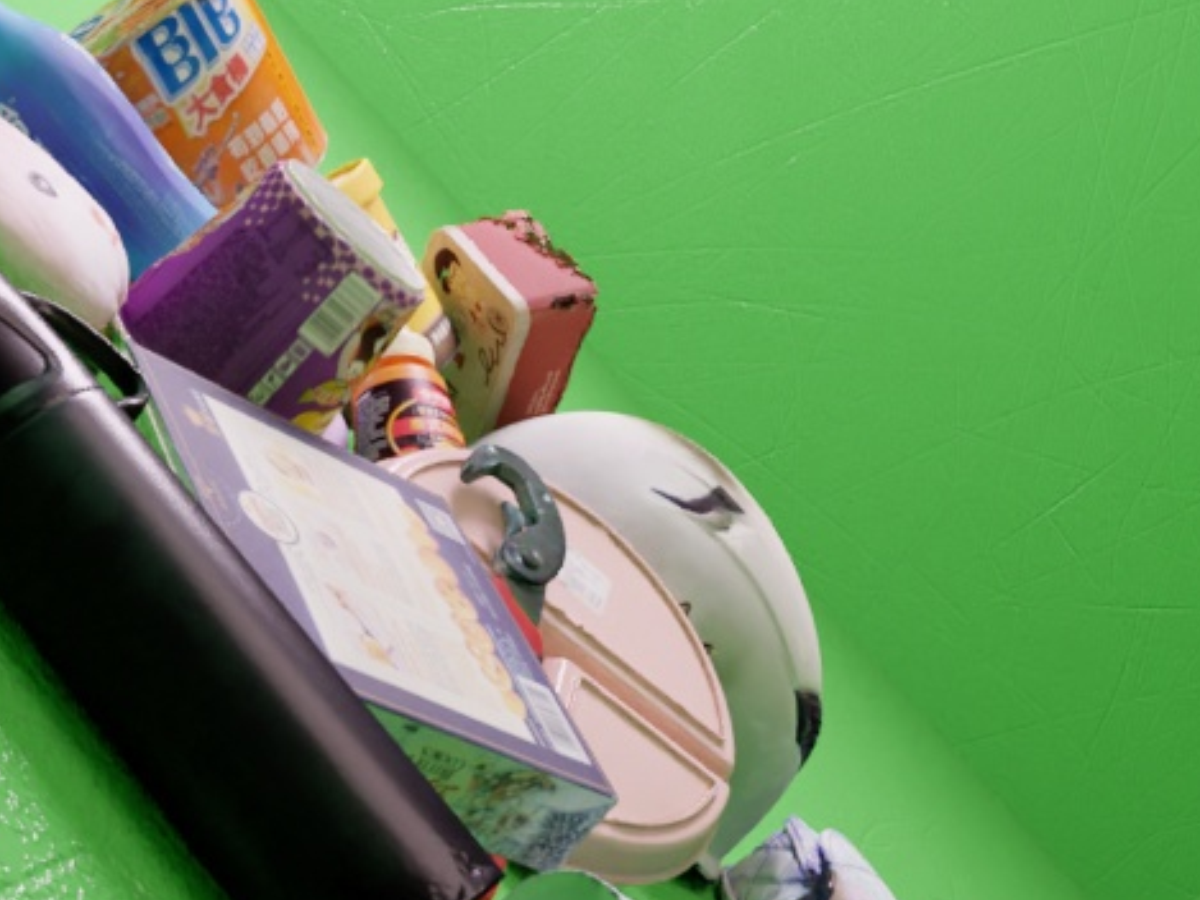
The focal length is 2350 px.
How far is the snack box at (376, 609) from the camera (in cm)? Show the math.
Endpoints: (141, 350), (564, 864)
Real size ≈ 24.6 cm
Apparent size = √((564 − 141)² + (864 − 350)²) = 666 px
Depth = focal length × real size / apparent size = 2350 × 24.6 / 666 = 86.8 cm
